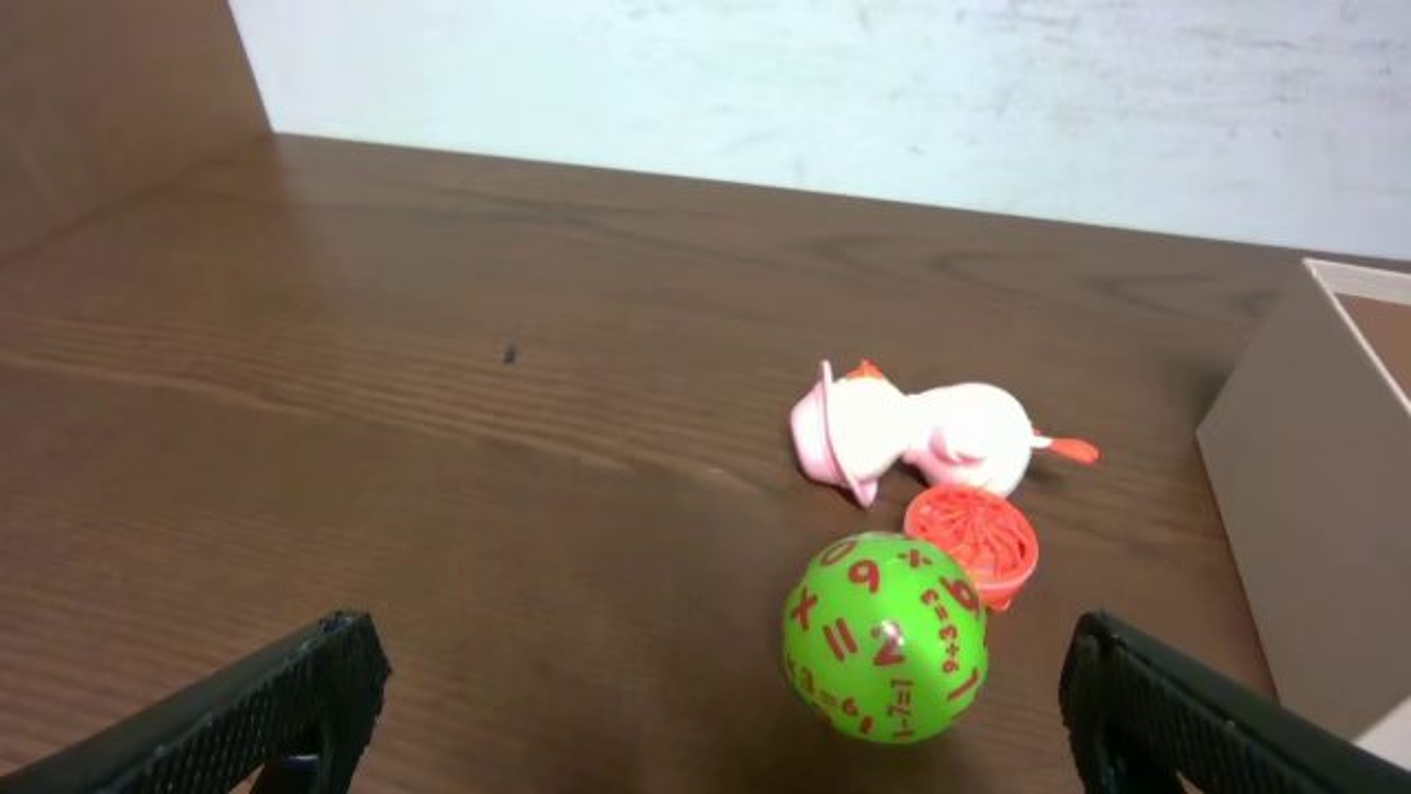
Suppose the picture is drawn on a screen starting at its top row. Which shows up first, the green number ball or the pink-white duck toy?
the pink-white duck toy

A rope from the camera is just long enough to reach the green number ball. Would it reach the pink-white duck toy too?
no

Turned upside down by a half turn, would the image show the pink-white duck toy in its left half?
yes

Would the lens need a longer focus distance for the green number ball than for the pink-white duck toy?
no

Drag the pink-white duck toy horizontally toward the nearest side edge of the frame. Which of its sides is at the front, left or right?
right

